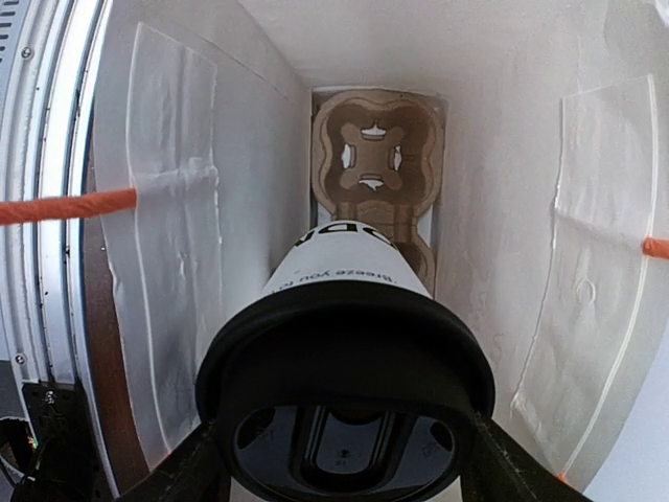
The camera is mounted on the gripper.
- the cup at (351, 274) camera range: 3.9 inches
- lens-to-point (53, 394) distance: 9.8 inches
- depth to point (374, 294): 3.5 inches
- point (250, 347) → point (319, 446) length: 1.2 inches
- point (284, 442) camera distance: 3.2 inches
